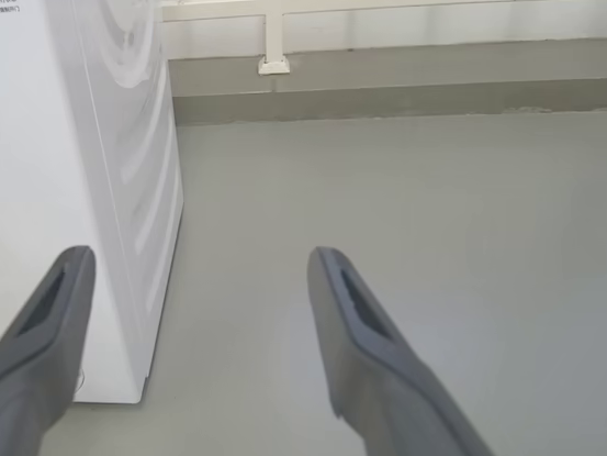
Prompt: Give me the depth of the surface at column 518, row 102.
a: 2.099 m b: 1.111 m
Response: b

Prompt: Length of the straight line joining the surface at column 518, row 102 and the surface at column 27, row 178?
a: 0.119 m b: 0.484 m c: 0.240 m d: 0.978 m
Response: d

Prompt: Estimate the true distance between the surface at column 341, row 215 and the surface at column 316, row 60.
a: 0.700 m b: 1.039 m c: 0.472 m
Response: c

Prompt: From this vantage point, how far off is the surface at column 316, row 60?
a: 1.170 m b: 2.150 m
Response: a

